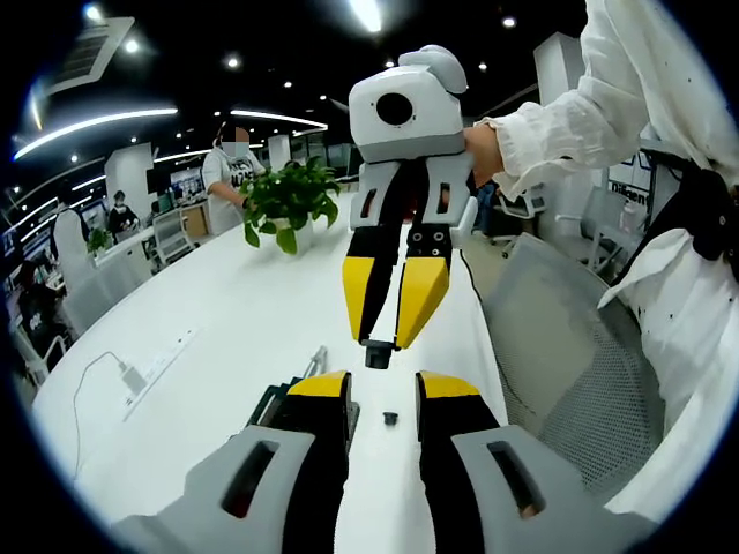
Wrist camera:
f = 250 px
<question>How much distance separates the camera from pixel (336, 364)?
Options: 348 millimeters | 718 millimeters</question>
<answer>348 millimeters</answer>
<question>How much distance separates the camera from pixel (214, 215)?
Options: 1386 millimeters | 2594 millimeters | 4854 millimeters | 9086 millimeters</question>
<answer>1386 millimeters</answer>
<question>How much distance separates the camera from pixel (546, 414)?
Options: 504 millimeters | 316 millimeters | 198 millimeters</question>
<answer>198 millimeters</answer>
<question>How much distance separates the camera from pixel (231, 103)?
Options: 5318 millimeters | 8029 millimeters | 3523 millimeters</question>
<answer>3523 millimeters</answer>
